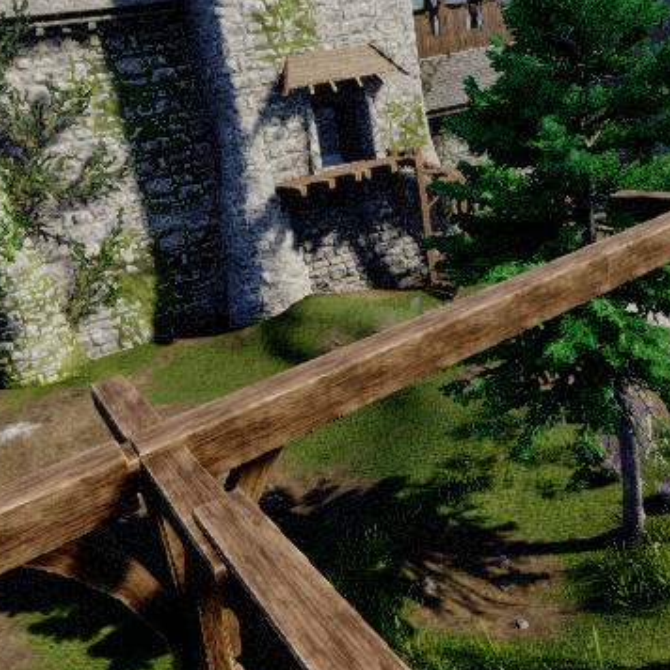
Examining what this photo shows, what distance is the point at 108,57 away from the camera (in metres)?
22.3

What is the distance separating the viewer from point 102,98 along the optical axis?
74.0ft

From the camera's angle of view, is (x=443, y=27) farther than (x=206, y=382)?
Yes

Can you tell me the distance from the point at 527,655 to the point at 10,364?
20.1m

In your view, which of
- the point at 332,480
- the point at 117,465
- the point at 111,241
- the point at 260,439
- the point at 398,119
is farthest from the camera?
the point at 398,119

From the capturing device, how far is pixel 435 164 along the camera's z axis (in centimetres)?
2674

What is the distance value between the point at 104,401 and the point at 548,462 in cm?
1241

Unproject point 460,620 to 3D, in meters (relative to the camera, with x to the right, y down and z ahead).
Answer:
(1.96, 4.58, 10.72)

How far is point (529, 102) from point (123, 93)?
19.4m

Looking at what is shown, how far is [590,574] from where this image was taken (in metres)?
11.4

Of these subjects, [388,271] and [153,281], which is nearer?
[153,281]

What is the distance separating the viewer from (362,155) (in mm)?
27497

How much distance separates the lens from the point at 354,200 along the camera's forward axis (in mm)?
27562

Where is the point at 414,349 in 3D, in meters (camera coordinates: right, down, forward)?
(0.52, 0.08, 4.21)

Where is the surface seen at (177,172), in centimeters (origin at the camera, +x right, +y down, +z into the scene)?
(-689, -711, 2502)

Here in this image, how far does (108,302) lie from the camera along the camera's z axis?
970 inches

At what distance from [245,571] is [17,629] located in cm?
1233

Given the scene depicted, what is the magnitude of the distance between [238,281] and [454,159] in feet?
47.3

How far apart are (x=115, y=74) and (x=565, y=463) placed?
68.7ft

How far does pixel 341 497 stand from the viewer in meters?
14.7

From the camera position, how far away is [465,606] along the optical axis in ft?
36.3

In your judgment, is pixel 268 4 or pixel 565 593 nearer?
pixel 565 593

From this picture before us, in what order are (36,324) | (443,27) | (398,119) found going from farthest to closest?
(443,27) > (398,119) > (36,324)
